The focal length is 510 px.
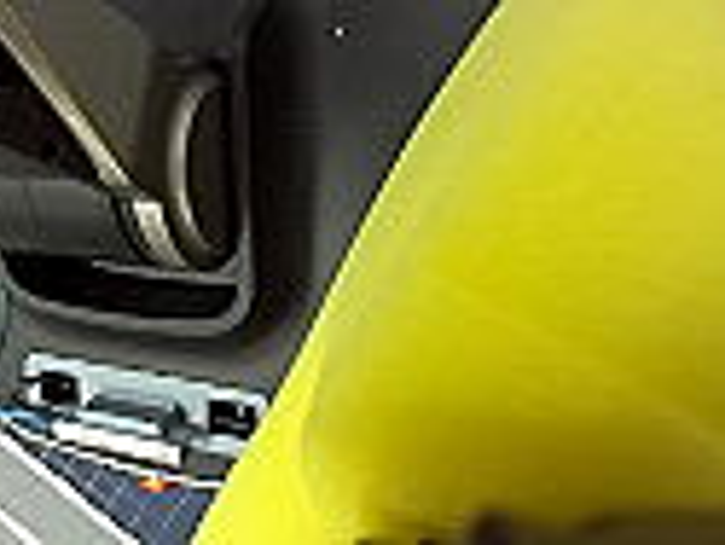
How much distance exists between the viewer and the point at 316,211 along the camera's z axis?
32.9 cm

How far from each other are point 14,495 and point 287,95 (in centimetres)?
96.5

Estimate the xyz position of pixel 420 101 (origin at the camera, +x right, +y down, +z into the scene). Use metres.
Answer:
(0.034, -0.101, 0.302)

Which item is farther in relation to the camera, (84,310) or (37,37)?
(84,310)

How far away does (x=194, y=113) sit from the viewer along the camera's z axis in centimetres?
26.1

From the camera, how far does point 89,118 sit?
216 mm

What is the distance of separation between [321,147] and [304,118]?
2.1 cm

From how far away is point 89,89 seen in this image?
0.215 m

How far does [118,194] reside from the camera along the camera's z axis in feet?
0.821

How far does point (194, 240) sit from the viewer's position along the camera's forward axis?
27.5 centimetres

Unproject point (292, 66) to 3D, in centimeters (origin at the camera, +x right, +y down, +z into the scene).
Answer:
(-4.3, -12.7, 31.2)

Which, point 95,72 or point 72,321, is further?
point 72,321

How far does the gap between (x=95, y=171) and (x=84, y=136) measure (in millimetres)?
19

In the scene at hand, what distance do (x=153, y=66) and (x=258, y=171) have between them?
0.098m

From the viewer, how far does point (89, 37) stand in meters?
0.212

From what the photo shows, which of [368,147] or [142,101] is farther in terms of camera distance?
[368,147]

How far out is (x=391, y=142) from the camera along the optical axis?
0.309 m

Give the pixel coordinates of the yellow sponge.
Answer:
[571, 292]
